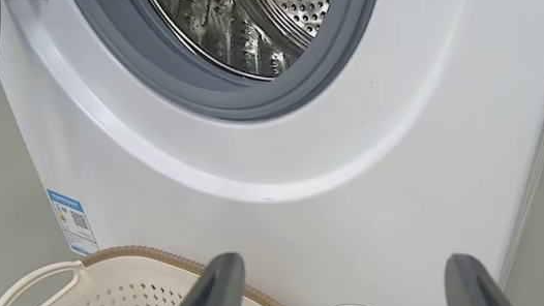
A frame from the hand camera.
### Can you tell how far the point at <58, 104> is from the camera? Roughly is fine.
57 cm.

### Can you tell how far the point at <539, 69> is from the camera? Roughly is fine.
29 cm.

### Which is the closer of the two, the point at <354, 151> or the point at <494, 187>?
The point at <494, 187>.

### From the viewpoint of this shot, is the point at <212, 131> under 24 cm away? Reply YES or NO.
NO.

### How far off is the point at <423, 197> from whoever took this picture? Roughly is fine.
38 cm.

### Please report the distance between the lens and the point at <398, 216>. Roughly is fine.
40 cm.

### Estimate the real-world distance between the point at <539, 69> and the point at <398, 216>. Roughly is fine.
16 cm.

